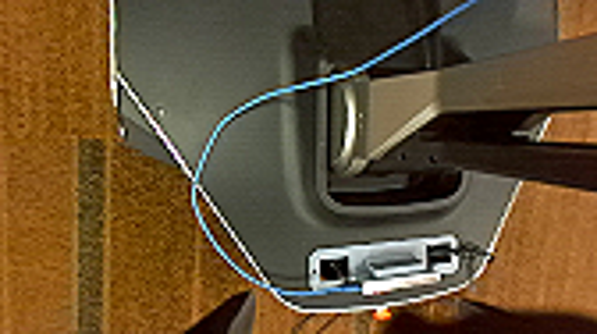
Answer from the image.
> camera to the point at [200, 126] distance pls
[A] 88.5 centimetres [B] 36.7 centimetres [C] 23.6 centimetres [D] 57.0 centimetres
B
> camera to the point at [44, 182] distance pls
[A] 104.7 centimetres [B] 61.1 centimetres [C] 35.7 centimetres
B
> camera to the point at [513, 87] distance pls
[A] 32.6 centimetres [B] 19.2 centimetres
B
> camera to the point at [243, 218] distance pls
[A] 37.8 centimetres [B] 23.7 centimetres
A
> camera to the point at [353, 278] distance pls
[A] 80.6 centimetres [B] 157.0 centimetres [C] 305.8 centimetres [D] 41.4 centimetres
D
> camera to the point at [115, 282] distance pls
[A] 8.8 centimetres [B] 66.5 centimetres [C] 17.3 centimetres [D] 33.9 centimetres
B
